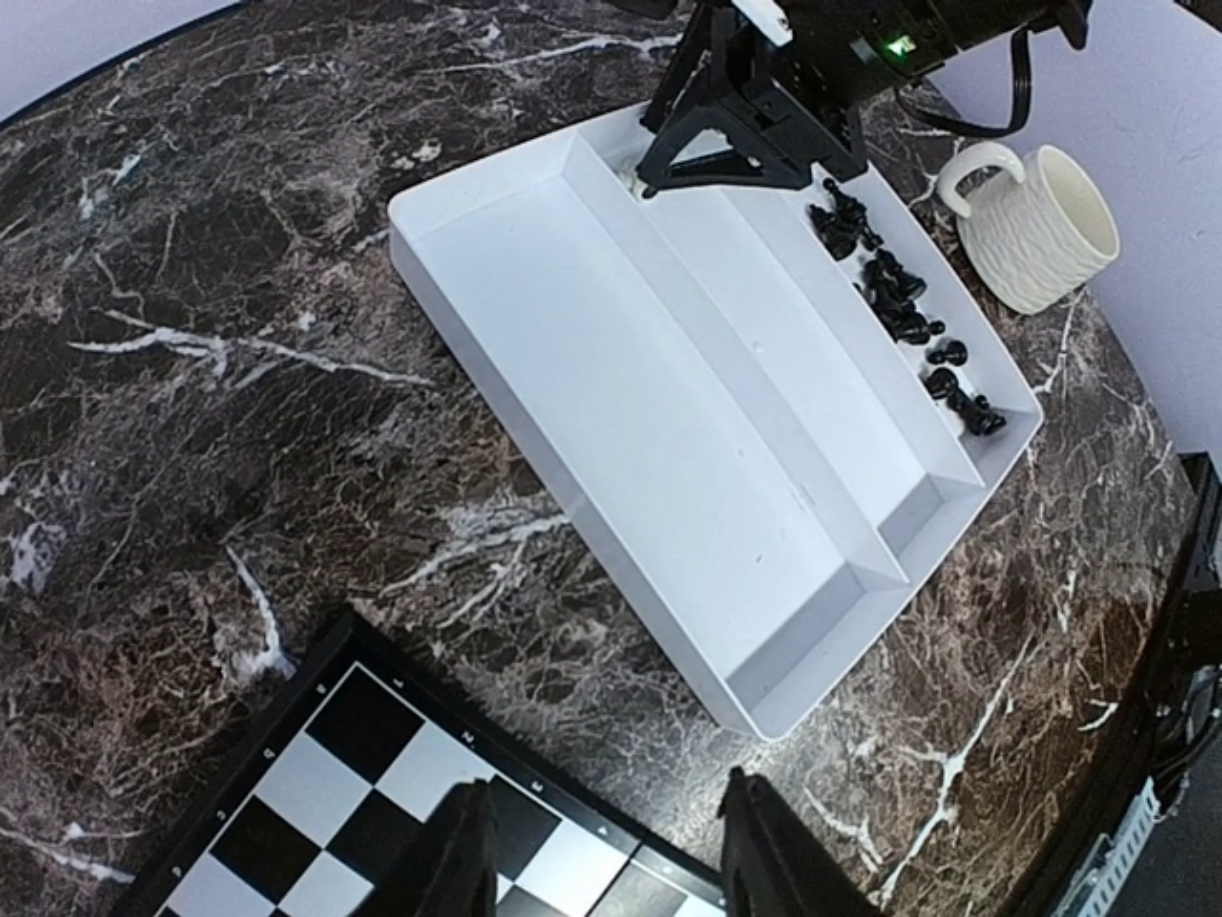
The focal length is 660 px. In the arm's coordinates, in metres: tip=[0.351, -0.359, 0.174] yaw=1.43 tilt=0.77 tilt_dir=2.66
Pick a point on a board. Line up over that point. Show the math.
Board: at (340, 772)
Spot straight below the gripper: (487, 724)
Error right in the picture ≈ -0.053 m
Error up in the picture ≈ -0.019 m
Picture right, in the arm's axes = (cos(yaw), sin(yaw)) = (cos(1.43), sin(1.43)) = (0.140, 0.990)
Picture up, in the arm's axes = (-sin(yaw), cos(yaw)) = (-0.990, 0.140)
Move = error right × picture right + error up × picture up = -0.053 × (0.140, 0.990) + (-0.019) × (-0.990, 0.140) = (0.011, -0.055) m
Goal = tip + move = (0.351, -0.359) + (0.011, -0.055) = (0.362, -0.414) m
Distance to move = √(0.011² + (-0.055)²) = 0.056 m
Already lined up (within 0.02 m)? 0.056 ≥ 0.02, so no
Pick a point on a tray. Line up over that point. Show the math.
Tray: at (690, 371)
Spot straight below the gripper: (487, 724)
Error right in the picture ≈ 0.092 m
Error up in the picture ≈ 0.152 m
Picture right, in the arm's axes = (cos(yaw), sin(yaw)) = (cos(1.43), sin(1.43)) = (0.140, 0.990)
Picture up, in the arm's axes = (-sin(yaw), cos(yaw)) = (-0.990, 0.140)
Move = error right × picture right + error up × picture up = 0.092 × (0.140, 0.990) + 0.152 × (-0.990, 0.140) = (-0.138, 0.112) m
Goal = tip + move = (0.351, -0.359) + (-0.138, 0.112) = (0.213, -0.247) m
Distance to move = √((-0.138)² + 0.112²) = 0.178 m
Already lined up (within 0.02 m)? 0.178 ≥ 0.02, so no
